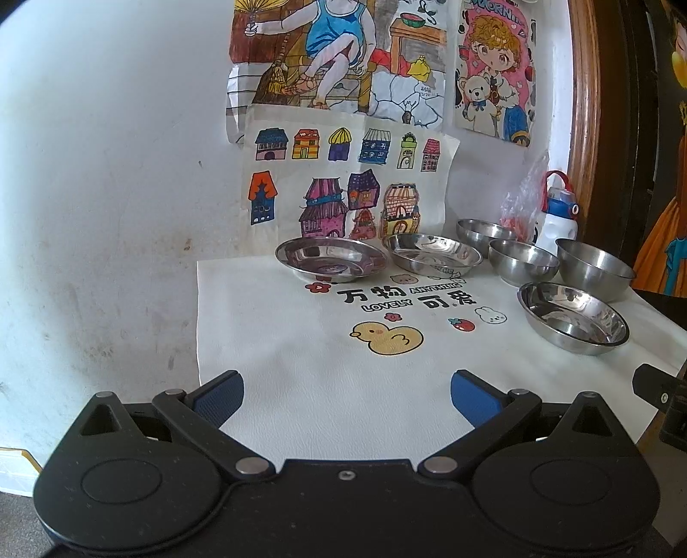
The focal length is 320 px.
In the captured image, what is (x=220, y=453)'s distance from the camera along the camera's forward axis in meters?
0.06

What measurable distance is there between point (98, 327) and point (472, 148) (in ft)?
2.56

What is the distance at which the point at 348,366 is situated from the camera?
0.28 metres

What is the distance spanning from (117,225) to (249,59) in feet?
1.02

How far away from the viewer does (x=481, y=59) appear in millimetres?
480

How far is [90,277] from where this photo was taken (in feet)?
1.29

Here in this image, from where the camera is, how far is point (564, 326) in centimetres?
35.7

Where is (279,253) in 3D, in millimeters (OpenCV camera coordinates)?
(-95, -60, 448)

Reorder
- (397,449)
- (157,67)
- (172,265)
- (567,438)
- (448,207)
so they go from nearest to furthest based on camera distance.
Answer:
(567,438), (397,449), (157,67), (172,265), (448,207)

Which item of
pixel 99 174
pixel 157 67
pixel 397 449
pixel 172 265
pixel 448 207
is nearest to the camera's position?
pixel 397 449

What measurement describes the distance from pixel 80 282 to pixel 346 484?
21.52 inches

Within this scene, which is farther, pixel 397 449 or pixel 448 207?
pixel 448 207

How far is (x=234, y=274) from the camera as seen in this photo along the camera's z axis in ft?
1.42

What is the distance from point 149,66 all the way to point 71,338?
1.527ft

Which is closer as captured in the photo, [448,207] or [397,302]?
[397,302]

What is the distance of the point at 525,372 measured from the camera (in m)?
0.28

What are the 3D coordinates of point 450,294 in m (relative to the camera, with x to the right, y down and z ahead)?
(0.141, -0.002, 0.423)

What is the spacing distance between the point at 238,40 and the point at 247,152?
0.18 m

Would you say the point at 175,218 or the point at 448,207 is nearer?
the point at 175,218

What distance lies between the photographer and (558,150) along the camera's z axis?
0.62 m

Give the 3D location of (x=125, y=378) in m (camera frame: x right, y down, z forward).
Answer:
(-0.415, 0.155, 0.485)

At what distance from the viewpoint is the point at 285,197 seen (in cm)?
47.9

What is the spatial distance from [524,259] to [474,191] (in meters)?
0.20
